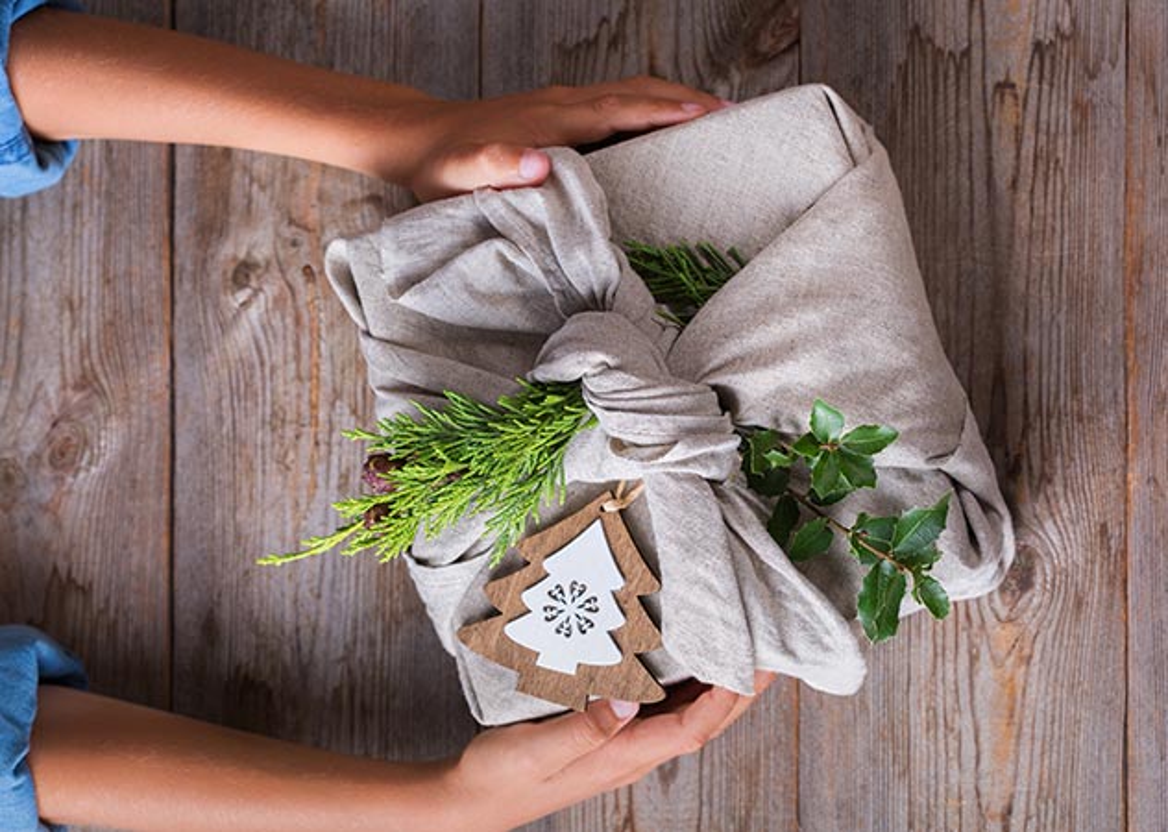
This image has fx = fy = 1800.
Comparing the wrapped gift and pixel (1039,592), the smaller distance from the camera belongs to the wrapped gift.
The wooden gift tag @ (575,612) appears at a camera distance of 76.9 centimetres.
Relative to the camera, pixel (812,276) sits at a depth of 74.2 centimetres.
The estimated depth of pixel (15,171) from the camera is 84.2 centimetres.
